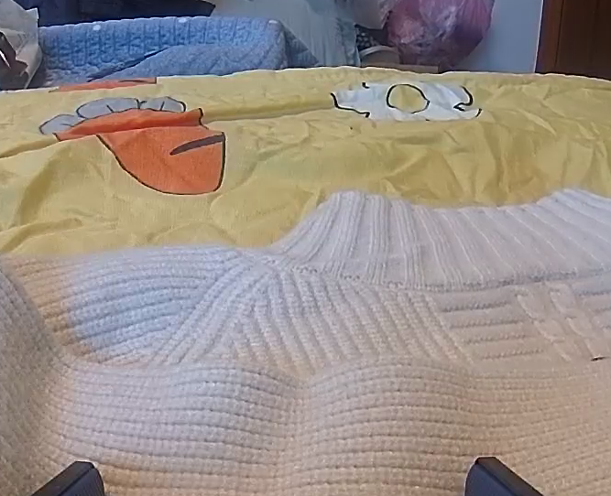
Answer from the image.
- How much greater is the camera distance to the surface at (x=409, y=337) than to the white ribbed knit sweater at (x=387, y=398) (cm)?
= 3.3
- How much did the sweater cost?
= Can't tell from the photo.
- Tell me the distance from the viewpoint to the surface at (x=237, y=220). In cm, please.
= 29.1
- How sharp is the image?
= The image is a little soft and grainy, but the main items are clear.
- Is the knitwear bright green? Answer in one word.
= No
- The surface at (x=430, y=430) and the surface at (x=119, y=210): which of them is farther from the lens?
= surface at (x=119, y=210)
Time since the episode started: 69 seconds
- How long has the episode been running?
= The episode has been running for 69 seconds.
